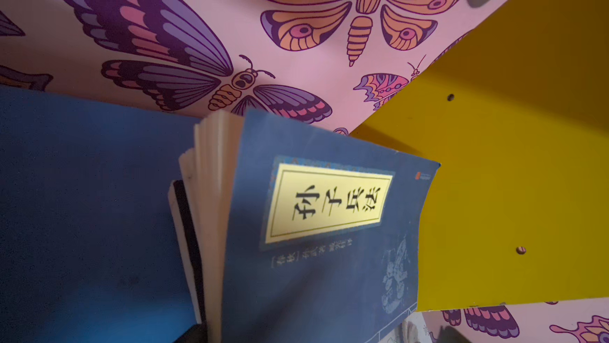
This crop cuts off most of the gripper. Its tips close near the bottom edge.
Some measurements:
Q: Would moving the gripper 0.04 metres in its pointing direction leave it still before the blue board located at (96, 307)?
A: No.
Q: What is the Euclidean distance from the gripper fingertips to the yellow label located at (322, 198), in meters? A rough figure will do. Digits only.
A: 0.06
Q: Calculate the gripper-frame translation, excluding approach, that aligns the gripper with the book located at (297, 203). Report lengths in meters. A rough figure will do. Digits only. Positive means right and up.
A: -0.01, 0.04
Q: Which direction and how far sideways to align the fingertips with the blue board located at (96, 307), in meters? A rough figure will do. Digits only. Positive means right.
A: -0.11
